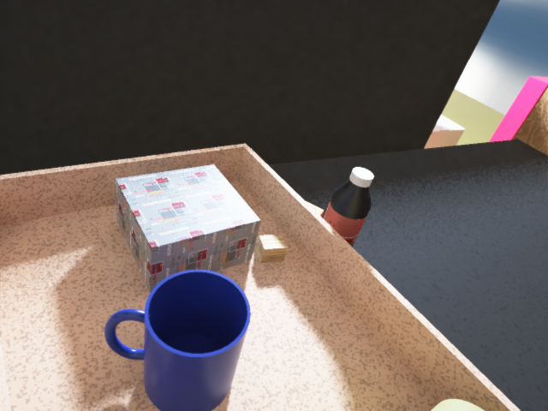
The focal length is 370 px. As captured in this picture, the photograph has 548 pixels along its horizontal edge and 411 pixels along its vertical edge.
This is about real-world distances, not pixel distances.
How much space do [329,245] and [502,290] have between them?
12.64 inches

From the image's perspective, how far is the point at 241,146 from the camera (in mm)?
648

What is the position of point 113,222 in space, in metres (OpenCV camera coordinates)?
(-0.233, 0.024, 0.540)

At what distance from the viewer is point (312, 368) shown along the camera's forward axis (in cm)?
42.5

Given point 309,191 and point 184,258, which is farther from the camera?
point 309,191

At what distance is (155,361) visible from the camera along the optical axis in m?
0.314

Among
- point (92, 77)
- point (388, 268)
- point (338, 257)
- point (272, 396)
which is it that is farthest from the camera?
point (92, 77)

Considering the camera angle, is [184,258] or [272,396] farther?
[184,258]

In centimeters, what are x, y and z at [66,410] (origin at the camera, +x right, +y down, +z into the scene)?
(-18.9, 18.7, 34.0)

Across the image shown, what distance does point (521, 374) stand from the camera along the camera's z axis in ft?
1.589

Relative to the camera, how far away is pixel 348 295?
0.508 metres

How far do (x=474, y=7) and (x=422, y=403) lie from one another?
127.8 centimetres

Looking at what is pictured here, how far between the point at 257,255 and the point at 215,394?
0.751 ft

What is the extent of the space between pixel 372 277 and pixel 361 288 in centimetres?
2.6

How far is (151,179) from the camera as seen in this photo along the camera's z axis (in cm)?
51.2

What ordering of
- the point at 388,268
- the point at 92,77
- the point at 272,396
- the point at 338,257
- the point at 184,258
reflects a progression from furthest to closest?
the point at 92,77
the point at 388,268
the point at 338,257
the point at 184,258
the point at 272,396

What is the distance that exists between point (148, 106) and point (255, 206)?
0.444 m

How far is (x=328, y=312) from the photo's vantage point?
1.617 ft

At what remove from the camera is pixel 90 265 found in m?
0.472

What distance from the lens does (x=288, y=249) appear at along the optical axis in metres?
0.574

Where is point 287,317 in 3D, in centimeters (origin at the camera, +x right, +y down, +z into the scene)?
(1.7, 14.2, 47.3)

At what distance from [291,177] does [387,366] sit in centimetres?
40.2
